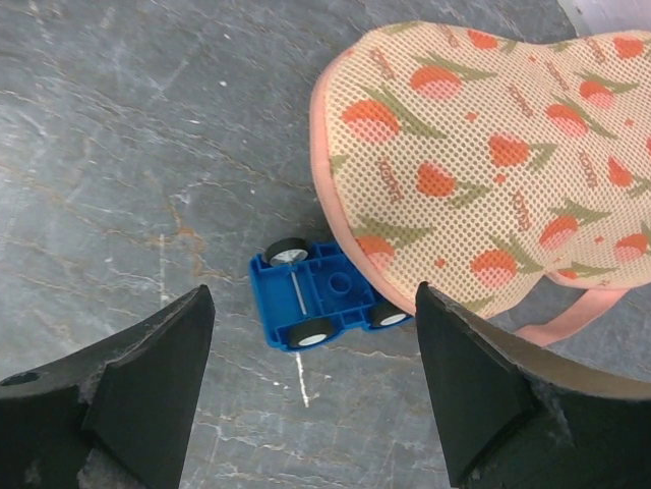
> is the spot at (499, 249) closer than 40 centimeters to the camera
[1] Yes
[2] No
1
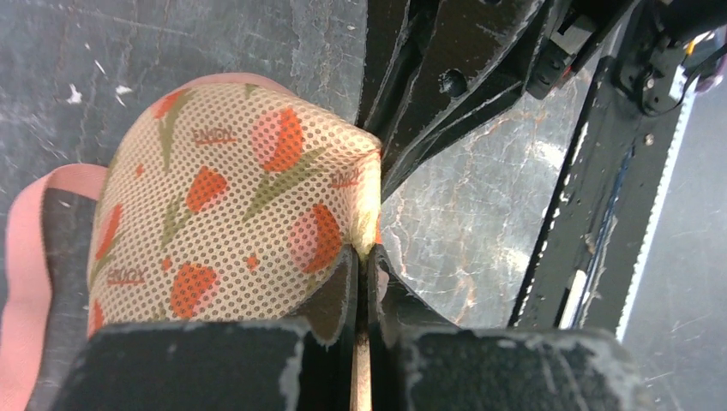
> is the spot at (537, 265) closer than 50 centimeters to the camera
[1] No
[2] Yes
2
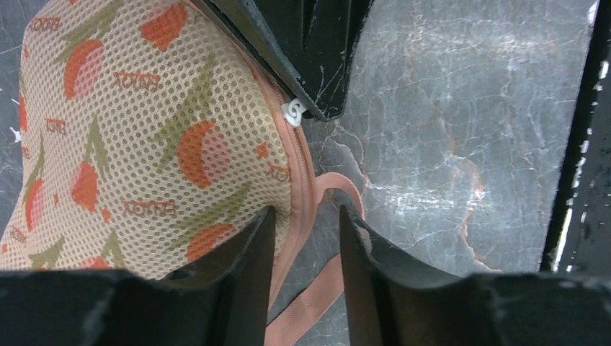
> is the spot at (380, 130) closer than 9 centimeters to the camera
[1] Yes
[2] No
2
